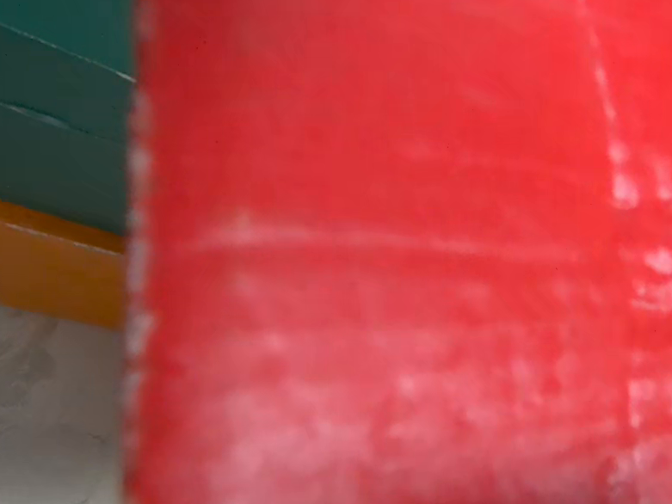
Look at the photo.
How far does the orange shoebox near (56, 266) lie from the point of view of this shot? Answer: 32.9 centimetres
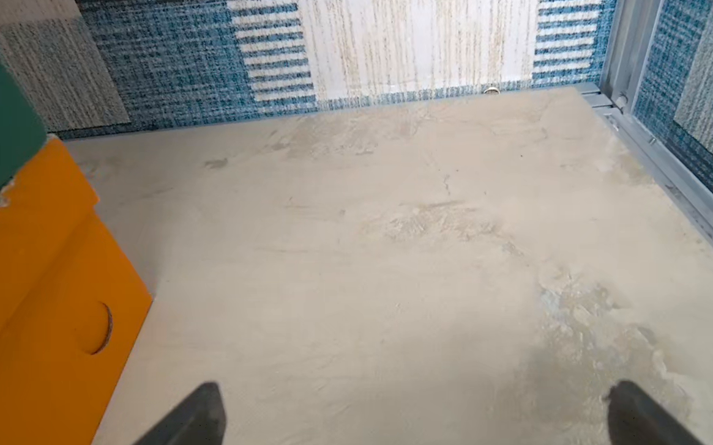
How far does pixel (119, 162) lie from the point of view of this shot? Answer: 42.7 centimetres
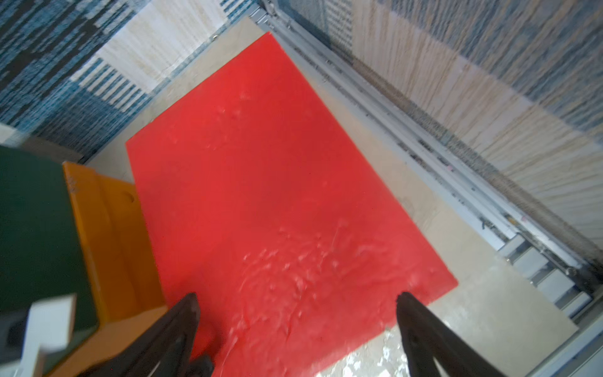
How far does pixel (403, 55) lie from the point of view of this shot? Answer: 29.5 centimetres
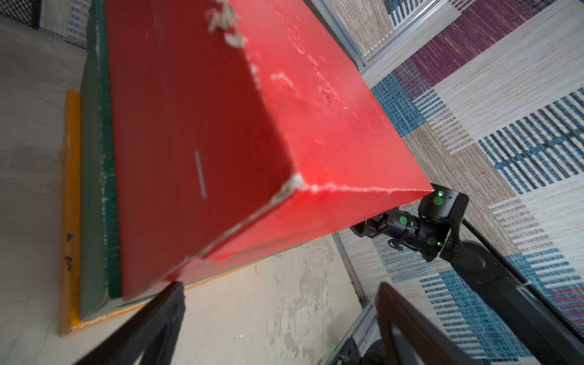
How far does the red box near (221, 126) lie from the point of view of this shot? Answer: 6.4 centimetres
